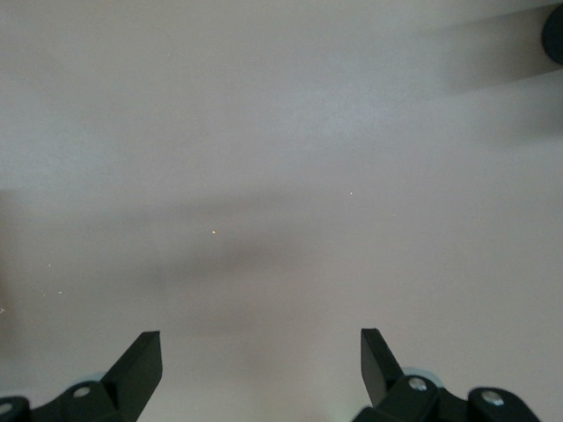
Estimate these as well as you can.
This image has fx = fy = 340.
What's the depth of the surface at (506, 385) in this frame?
631 mm

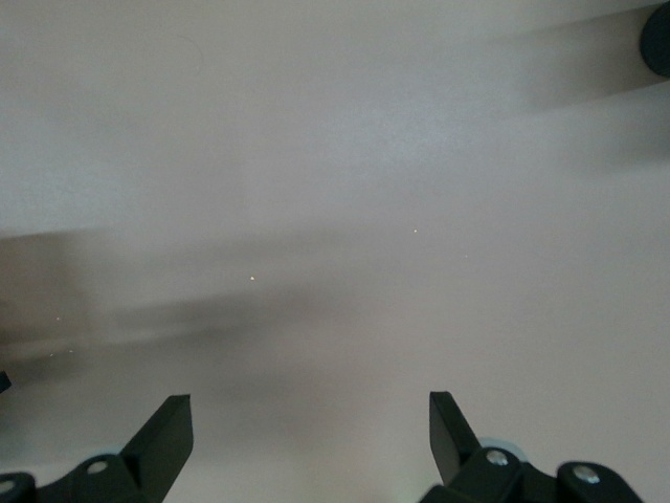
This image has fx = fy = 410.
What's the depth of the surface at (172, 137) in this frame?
567 mm

